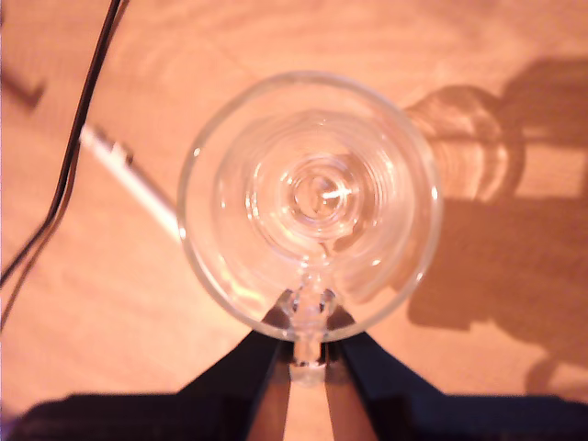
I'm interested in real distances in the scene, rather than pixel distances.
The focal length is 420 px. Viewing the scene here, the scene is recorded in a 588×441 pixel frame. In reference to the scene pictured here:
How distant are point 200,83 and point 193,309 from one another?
12.9 cm

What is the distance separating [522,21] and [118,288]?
25.8cm

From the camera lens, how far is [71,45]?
0.252m

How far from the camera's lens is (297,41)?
221 millimetres

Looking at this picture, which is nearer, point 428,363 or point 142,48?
point 428,363

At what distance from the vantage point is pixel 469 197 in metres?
0.205

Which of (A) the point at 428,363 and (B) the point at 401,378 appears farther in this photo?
(A) the point at 428,363

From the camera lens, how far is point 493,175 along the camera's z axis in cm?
20.2

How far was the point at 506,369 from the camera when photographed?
205 millimetres

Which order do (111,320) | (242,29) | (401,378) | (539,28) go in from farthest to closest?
(111,320) > (242,29) > (539,28) > (401,378)

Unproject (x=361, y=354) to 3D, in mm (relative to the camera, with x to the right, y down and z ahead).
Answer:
(14, 30, 94)

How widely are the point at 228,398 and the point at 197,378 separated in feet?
0.074

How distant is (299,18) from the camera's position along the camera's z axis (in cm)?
22.0

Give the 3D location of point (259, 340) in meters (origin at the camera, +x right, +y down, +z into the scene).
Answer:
(-0.010, 0.029, 0.101)

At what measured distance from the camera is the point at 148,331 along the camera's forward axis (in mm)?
250

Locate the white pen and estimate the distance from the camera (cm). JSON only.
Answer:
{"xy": [139, 184], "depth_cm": 24.1}

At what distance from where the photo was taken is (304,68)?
221 millimetres

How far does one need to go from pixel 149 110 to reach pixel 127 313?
0.121 metres

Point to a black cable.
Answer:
[74,135]
